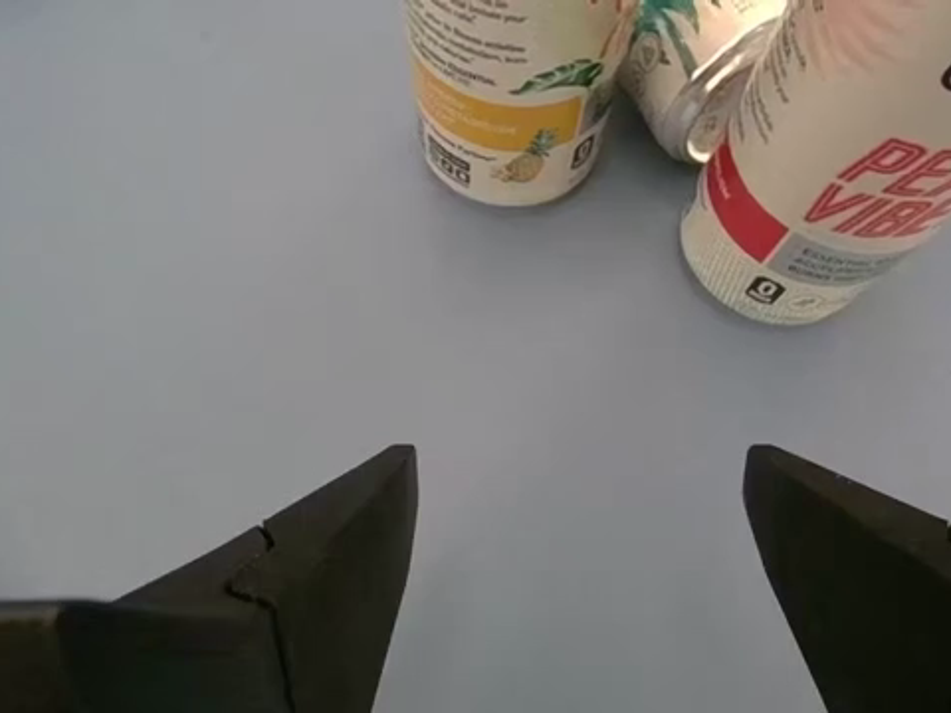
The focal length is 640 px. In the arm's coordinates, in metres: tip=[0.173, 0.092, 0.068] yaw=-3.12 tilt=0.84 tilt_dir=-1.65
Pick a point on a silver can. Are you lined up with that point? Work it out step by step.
Silver can: pixel (700, 38)
Where the gripper would land if lowered straight down: (535, 553)
Gap right in the image: about 0.037 m
Gap up in the image: about 0.119 m
Image right, in the arm's axes = (cos(yaw), sin(yaw)) = (cos(-3.12), sin(-3.12)) = (-1.000, -0.022)
Image up, in the arm's axes = (-sin(yaw), cos(yaw)) = (0.022, -1.000)
Move = gap right * image right + gap up * image up = 0.037 * (-1.000, -0.022) + 0.119 * (0.022, -1.000) = (-0.034, -0.120) m
New position = tip + move = (0.173, 0.092) + (-0.034, -0.120) = (0.139, -0.028) m
Distance to move = sqrt((-0.034)^2 + (-0.120)^2) = 0.125 m
Lined up (within 0.02 m)? 0.125 >= 0.02, so no
